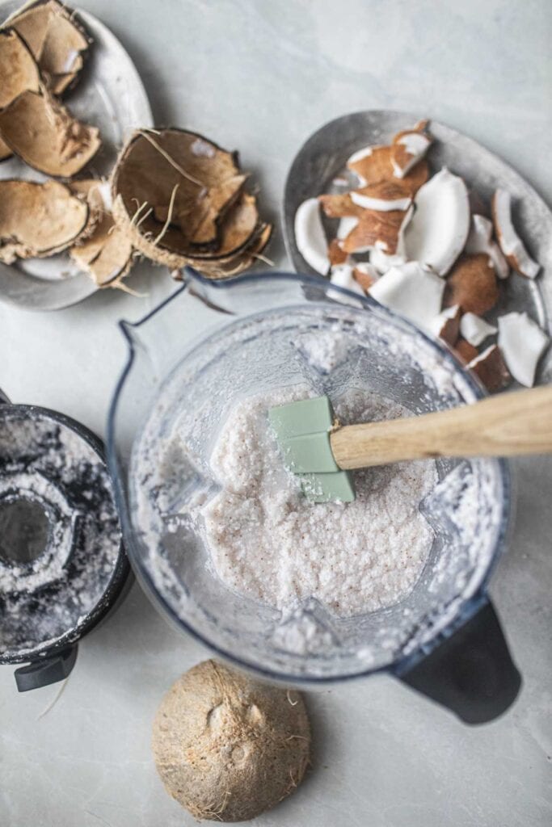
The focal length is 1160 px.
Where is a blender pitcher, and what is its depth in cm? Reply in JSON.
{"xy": [183, 478], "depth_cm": 61.2}
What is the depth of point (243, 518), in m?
0.63
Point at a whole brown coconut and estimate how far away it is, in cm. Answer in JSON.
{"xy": [229, 743], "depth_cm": 68.6}
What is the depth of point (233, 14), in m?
0.76
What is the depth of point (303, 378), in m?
0.65
